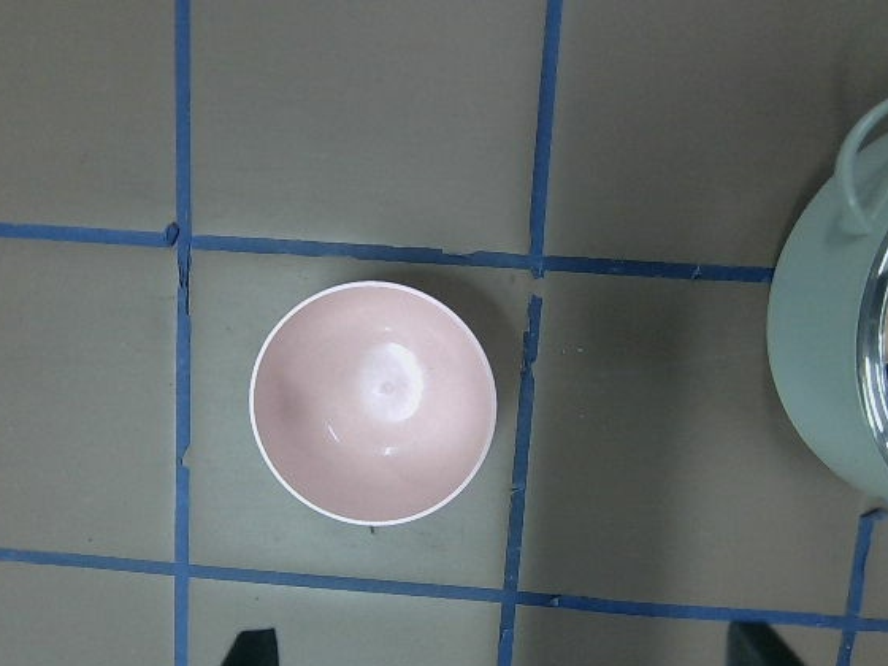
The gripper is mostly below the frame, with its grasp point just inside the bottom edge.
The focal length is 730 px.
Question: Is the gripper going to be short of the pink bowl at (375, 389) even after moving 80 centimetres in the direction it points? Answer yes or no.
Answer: no

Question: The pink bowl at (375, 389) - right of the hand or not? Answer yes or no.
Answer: no

